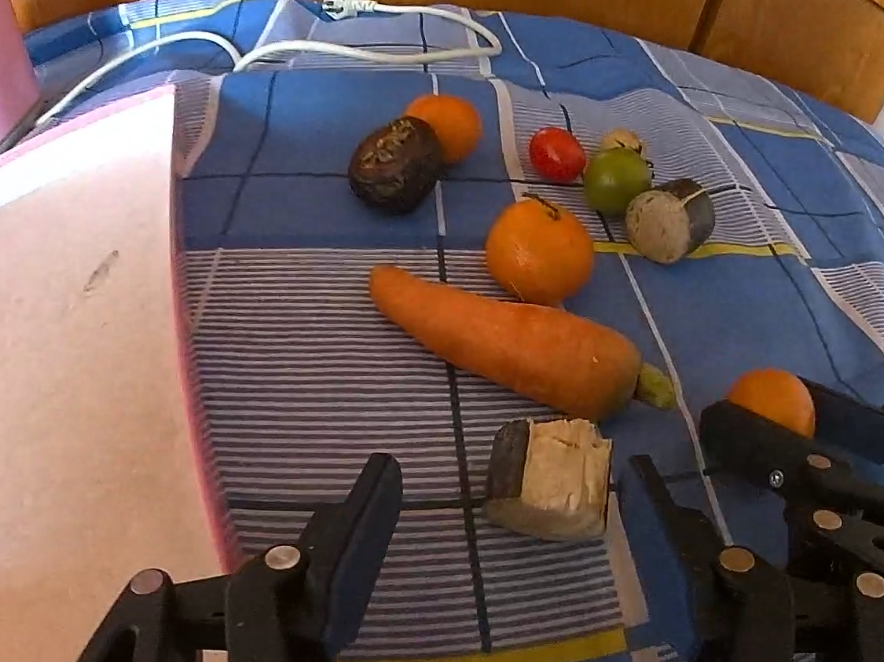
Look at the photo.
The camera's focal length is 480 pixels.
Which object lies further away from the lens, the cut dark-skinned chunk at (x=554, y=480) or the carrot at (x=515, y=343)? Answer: the carrot
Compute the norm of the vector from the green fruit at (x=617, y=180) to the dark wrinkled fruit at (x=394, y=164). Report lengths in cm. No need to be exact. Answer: 10 centimetres
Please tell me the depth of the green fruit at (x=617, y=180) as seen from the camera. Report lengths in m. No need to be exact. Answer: 0.21 metres
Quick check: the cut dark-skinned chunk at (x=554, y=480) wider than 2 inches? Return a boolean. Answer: false
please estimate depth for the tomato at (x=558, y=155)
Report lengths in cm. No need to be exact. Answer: 22 centimetres
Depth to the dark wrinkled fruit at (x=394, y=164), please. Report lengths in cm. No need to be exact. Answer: 18 centimetres
